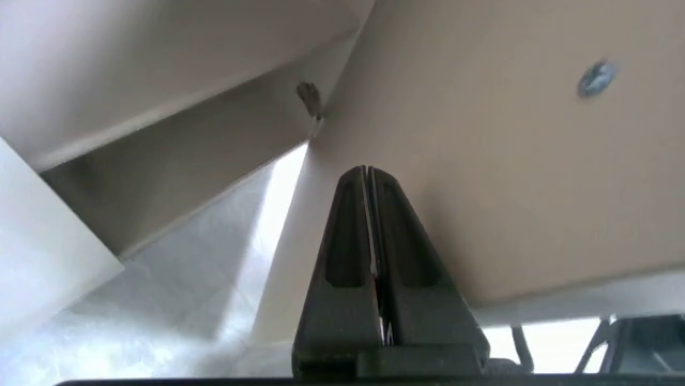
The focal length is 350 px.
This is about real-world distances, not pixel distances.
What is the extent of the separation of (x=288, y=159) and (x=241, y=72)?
1.296ft

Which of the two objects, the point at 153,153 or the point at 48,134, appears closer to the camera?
the point at 48,134

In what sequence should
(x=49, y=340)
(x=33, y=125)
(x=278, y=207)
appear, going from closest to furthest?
(x=33, y=125), (x=49, y=340), (x=278, y=207)

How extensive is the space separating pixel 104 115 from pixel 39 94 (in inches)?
1.74

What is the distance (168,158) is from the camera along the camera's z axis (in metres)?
0.535

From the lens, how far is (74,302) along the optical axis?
523 mm

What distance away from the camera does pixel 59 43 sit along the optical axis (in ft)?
0.938

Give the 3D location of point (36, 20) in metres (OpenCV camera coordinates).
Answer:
(-0.247, -0.143, 0.283)

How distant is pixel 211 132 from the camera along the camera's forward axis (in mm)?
577

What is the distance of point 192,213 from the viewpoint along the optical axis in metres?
0.529

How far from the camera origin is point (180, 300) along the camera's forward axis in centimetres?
58.3

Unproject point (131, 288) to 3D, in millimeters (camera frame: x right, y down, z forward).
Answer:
(-337, 147, 558)

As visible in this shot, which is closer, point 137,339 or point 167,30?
point 167,30

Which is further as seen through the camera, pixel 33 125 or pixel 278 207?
pixel 278 207

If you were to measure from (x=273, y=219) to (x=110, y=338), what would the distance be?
32.2 cm

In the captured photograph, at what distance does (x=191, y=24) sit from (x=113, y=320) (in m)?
0.456

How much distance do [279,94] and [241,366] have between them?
0.473 metres

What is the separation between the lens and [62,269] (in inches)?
15.49

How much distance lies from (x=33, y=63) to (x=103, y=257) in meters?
0.253

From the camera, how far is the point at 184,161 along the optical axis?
1.788 ft

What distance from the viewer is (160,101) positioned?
308 millimetres

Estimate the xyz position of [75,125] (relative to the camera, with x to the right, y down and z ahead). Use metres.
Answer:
(-0.209, -0.056, 0.272)

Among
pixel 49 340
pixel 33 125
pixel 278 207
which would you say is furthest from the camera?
pixel 278 207
